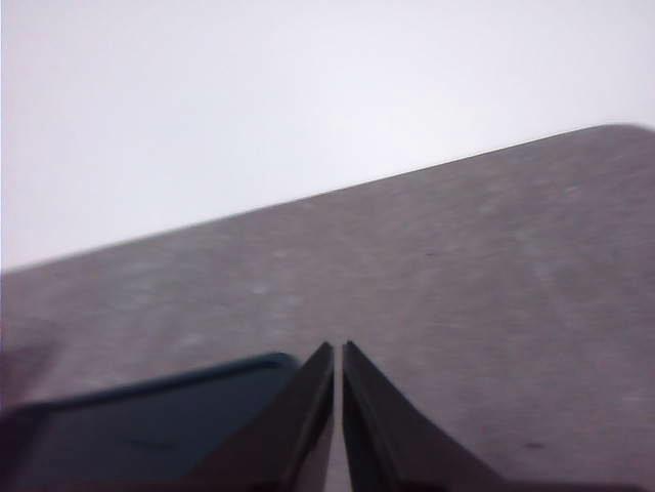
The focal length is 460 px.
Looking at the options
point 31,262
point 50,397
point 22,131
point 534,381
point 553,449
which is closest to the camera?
point 553,449

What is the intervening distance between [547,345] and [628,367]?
0.049 metres

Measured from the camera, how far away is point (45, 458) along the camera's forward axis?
331 millimetres

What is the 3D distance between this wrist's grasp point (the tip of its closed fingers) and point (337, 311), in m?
0.301

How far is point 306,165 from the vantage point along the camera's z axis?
27.77 inches

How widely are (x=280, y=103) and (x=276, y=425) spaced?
635 millimetres

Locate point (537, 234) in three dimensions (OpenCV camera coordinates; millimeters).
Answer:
(201, -10, 460)

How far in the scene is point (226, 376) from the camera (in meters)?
0.371

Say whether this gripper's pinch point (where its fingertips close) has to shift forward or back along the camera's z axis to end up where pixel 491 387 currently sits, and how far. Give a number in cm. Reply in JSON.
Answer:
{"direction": "forward", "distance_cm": 17.7}

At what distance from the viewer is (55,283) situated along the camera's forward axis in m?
0.651

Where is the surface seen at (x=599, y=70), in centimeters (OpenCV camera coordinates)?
(37.8, -25.0, 66.5)

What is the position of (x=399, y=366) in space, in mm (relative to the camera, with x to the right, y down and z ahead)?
(47, 89, 338)

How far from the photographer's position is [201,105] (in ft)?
2.171

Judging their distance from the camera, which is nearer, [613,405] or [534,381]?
[613,405]

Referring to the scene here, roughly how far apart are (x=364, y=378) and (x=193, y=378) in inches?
12.52

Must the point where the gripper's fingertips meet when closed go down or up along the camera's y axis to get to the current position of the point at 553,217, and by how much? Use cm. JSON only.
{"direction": "up", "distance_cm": 5.8}

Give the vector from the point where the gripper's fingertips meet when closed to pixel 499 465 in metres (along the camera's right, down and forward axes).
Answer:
(0.088, 0.090, 0.128)

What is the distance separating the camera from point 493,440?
0.874ft

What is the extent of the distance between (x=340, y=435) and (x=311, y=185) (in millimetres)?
475

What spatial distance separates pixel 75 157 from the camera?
26.96 inches

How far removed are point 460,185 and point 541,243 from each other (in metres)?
0.200

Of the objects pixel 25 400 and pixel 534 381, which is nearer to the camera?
pixel 534 381

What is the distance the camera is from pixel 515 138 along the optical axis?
703 mm

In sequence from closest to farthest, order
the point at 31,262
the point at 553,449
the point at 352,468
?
the point at 352,468
the point at 553,449
the point at 31,262

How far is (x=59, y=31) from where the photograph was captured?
0.614 meters

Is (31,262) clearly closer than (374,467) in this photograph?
No

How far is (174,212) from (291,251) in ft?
0.871
